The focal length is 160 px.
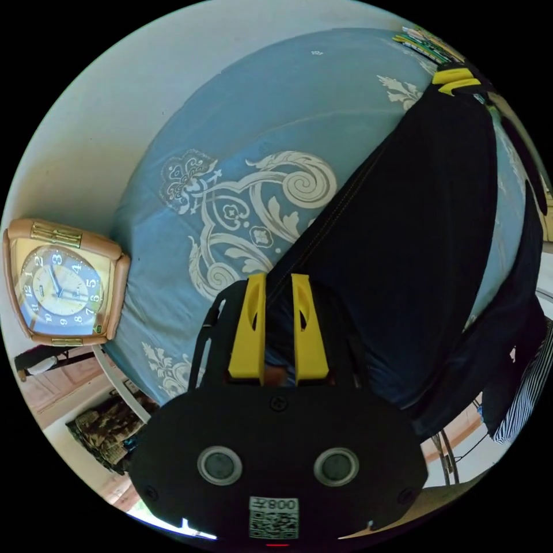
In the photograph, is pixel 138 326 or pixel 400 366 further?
pixel 138 326

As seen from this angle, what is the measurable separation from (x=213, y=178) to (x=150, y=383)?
513 millimetres

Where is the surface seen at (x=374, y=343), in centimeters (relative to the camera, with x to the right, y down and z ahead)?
(11.5, 7.5, 16.4)

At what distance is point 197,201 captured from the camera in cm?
18.5

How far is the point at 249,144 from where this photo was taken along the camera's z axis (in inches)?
6.23

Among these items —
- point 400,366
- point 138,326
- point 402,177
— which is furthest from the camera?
point 138,326

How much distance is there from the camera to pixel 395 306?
0.15 metres

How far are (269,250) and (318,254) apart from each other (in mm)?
54

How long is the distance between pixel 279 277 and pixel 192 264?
0.397 feet

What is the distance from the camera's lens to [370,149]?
0.13 metres

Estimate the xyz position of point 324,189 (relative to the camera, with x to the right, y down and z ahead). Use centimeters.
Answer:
(5.0, -9.8, 15.4)

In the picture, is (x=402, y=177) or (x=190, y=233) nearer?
(x=402, y=177)

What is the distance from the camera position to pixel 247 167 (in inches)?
6.51

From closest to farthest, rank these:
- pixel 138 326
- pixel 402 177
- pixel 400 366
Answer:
1. pixel 402 177
2. pixel 400 366
3. pixel 138 326

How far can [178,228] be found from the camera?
198 millimetres

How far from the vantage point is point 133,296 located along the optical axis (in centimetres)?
25.0

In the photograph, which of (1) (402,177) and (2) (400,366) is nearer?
(1) (402,177)

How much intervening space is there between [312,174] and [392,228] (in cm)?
10.4

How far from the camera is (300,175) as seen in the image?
15.6 centimetres

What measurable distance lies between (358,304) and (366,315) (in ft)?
0.05

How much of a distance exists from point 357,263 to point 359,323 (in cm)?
6.7

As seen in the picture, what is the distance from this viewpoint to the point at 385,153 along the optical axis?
125 mm

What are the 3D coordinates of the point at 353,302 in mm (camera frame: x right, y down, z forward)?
(81, 24, 162)
